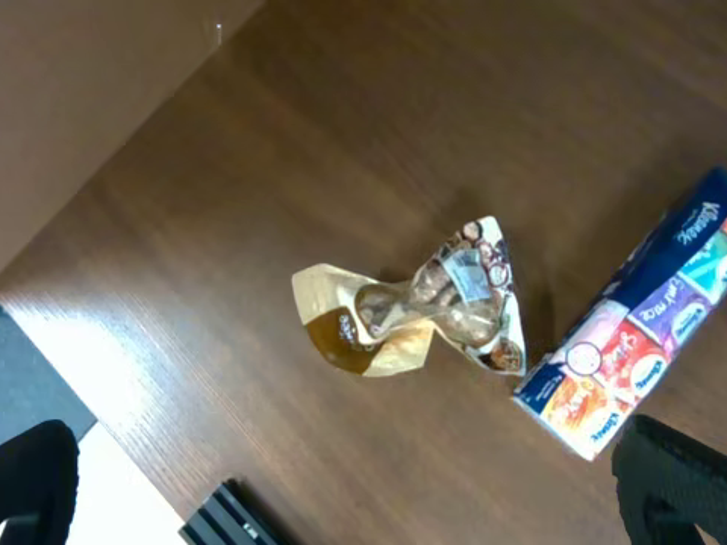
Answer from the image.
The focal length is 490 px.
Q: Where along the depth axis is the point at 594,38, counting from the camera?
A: 52.1 cm
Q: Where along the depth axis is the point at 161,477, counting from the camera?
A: 48.7 cm
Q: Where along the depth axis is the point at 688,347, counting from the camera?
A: 44.2 cm
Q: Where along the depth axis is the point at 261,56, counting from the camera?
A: 57.7 cm
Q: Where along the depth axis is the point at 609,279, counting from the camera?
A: 46.5 cm
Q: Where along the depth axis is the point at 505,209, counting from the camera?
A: 49.5 cm
